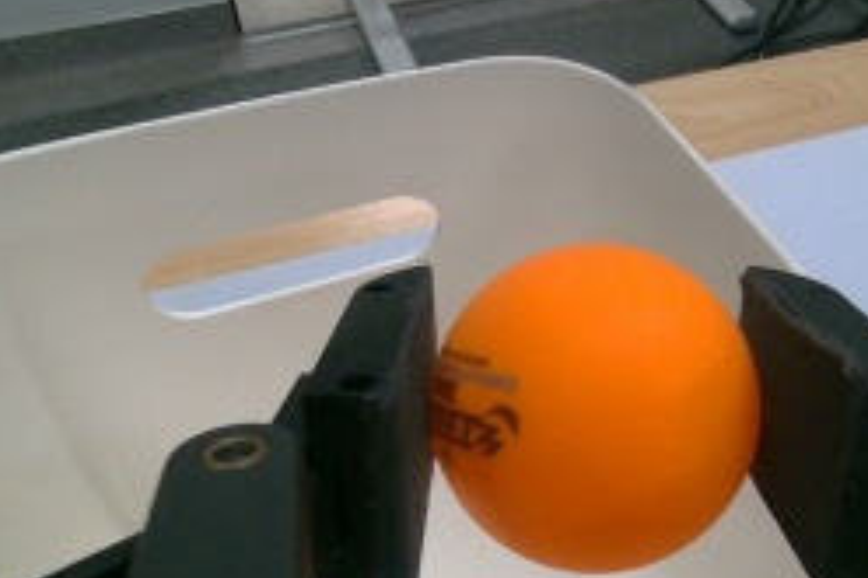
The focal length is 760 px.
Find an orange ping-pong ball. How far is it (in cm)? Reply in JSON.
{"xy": [596, 404], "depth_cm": 9.2}
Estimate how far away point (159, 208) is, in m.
0.190
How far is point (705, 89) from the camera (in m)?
0.484
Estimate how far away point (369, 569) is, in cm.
8.6
